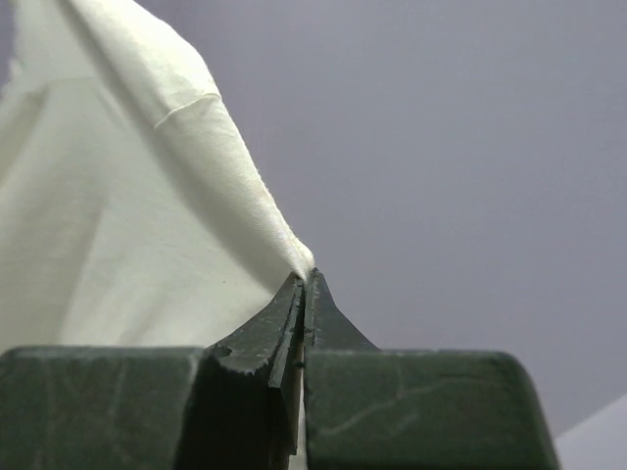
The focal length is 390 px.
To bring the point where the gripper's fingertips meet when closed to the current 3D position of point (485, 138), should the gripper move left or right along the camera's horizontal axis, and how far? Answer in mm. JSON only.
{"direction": "right", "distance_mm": 278}

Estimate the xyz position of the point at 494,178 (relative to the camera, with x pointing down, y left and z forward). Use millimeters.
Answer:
(-91, -291, 646)

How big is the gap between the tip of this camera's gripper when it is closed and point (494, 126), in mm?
588

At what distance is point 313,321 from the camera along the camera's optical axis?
94 mm

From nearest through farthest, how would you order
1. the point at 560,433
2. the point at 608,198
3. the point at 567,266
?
the point at 608,198, the point at 567,266, the point at 560,433

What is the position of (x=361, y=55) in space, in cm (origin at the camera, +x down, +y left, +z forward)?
(-32.5, -7.3, 70.2)

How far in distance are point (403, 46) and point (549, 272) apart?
0.458m

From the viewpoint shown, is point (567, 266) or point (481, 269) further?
point (481, 269)

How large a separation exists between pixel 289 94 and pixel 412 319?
532 mm

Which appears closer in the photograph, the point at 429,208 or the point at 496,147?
the point at 496,147

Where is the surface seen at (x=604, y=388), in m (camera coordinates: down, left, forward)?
(0.263, -0.480, 0.645)

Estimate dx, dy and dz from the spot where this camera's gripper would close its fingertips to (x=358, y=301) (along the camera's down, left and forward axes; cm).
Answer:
(13.2, -8.7, 70.5)

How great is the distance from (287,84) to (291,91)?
1.7cm

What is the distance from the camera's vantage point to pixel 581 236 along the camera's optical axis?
60.3cm

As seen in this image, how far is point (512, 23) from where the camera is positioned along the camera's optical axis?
576 millimetres

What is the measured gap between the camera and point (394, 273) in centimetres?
79.1

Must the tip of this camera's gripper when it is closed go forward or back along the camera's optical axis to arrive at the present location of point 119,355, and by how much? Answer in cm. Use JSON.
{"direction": "back", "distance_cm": 11.5}

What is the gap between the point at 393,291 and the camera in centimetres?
80.2

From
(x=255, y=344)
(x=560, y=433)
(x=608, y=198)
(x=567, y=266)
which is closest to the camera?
(x=255, y=344)

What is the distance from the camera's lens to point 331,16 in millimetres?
709

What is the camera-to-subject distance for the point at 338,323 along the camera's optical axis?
93 millimetres

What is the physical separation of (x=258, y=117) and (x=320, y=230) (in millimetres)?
288

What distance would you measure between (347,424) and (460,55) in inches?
27.65

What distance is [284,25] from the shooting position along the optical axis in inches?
29.98

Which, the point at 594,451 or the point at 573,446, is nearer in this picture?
the point at 594,451

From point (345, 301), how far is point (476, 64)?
534mm

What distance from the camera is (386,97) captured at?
70.0 cm
